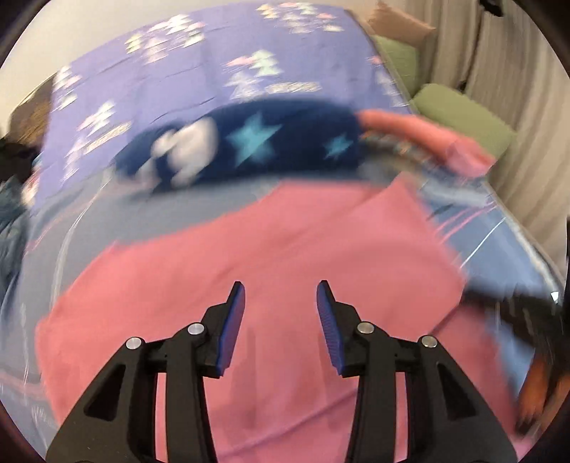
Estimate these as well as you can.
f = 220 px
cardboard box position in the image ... Not in the image
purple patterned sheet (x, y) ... (178, 82)
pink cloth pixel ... (249, 242)
